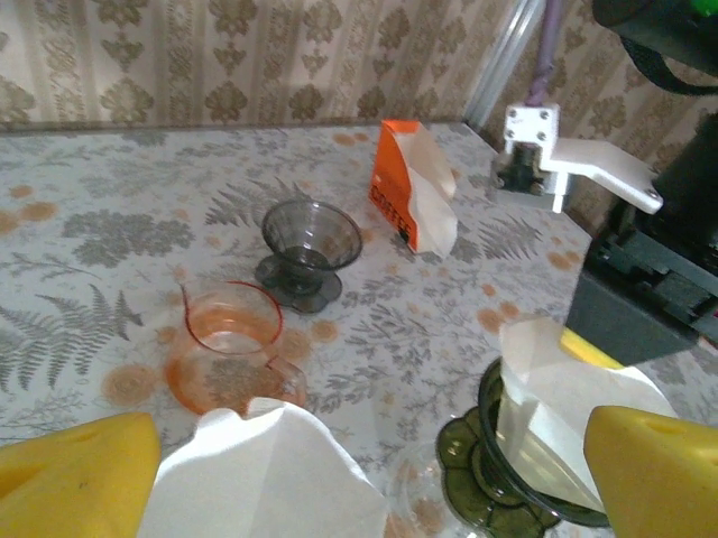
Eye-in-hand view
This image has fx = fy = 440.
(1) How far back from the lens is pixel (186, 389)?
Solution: ~0.379 m
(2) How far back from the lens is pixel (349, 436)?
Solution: ~0.396 m
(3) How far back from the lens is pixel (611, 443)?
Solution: ~0.084 m
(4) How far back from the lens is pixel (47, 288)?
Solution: ~0.408 m
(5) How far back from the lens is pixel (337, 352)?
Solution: ~0.453 m
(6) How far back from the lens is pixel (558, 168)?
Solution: ~0.198 m
